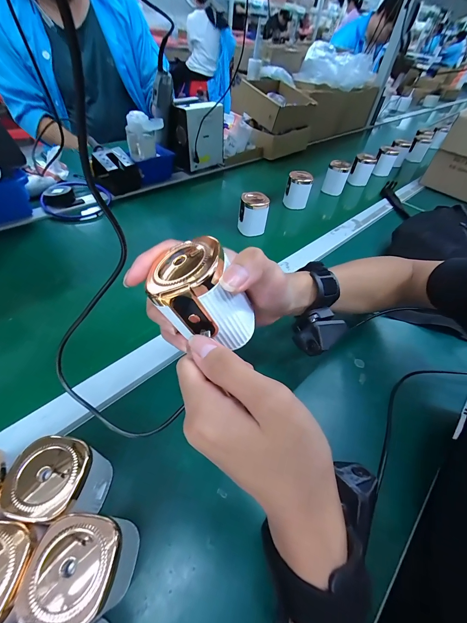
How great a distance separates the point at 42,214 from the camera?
20.99 inches

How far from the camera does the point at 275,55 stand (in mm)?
982

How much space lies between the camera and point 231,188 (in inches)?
32.19

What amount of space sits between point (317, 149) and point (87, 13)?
890mm

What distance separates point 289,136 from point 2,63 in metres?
0.954

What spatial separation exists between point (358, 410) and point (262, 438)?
24.9cm

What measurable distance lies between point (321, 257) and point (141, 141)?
1.632 feet

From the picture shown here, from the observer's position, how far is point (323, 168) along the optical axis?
1070 millimetres

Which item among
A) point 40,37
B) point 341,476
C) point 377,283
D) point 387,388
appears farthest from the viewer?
point 40,37

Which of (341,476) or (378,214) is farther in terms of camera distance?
(378,214)

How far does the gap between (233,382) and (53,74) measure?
1.252 meters

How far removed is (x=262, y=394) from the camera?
0.138 m

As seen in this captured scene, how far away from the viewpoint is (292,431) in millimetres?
131

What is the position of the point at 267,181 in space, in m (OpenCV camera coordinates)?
(0.112, -0.434, 0.849)

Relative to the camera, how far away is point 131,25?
0.852 meters

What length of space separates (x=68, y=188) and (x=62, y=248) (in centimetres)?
13.3

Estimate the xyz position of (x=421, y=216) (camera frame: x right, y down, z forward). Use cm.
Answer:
(39.3, -19.9, 53.4)

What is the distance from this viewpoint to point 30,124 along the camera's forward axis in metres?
0.925

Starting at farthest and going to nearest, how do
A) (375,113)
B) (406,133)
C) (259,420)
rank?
(406,133) > (375,113) > (259,420)

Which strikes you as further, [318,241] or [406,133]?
[406,133]

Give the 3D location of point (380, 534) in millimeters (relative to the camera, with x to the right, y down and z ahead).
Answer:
(144, 218, 258)

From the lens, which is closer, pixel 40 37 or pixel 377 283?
pixel 377 283

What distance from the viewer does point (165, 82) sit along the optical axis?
56.5cm
